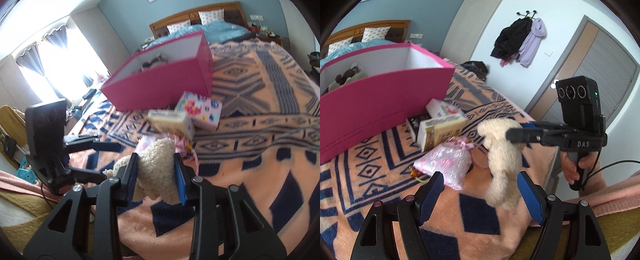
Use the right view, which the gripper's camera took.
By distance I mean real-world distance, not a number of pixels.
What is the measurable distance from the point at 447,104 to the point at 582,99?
0.23 metres

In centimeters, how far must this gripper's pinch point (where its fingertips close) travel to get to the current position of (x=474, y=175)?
6.2

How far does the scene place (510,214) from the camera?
0.543 feet

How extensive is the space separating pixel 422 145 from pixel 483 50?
178.6cm

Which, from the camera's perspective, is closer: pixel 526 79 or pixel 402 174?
pixel 402 174

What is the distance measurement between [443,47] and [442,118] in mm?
2429

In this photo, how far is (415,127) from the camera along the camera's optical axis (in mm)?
180

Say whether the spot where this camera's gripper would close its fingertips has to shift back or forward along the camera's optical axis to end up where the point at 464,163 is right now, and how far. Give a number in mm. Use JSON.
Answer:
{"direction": "forward", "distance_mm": 30}

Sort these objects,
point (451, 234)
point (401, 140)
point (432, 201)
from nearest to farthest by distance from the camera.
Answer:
point (432, 201) < point (451, 234) < point (401, 140)

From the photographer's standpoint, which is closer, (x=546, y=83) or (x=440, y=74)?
(x=440, y=74)

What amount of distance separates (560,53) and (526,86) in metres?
0.60

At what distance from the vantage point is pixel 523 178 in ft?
0.32

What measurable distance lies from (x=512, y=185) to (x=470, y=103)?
0.26 meters

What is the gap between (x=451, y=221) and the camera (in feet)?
0.43

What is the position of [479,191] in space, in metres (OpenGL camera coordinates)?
(-0.002, -0.075, -0.174)

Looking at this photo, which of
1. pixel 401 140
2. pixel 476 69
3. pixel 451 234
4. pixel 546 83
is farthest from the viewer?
pixel 476 69

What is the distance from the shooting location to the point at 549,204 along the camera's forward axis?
0.209 ft

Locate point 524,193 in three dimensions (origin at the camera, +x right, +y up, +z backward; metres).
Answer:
(0.037, -0.043, -0.091)

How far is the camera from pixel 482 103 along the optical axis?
0.36 meters

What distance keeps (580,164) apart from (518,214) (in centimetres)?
12.7

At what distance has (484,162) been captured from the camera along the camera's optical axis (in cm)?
21.6

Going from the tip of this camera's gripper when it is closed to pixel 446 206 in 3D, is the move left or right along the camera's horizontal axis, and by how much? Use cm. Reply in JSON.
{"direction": "left", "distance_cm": 4.3}

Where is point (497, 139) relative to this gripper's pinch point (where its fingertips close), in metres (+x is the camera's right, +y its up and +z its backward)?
(0.021, 0.037, -0.012)

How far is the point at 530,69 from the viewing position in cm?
116.5

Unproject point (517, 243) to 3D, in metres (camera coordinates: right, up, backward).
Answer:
(0.056, -0.153, -0.131)

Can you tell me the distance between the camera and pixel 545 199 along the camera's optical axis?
0.07m
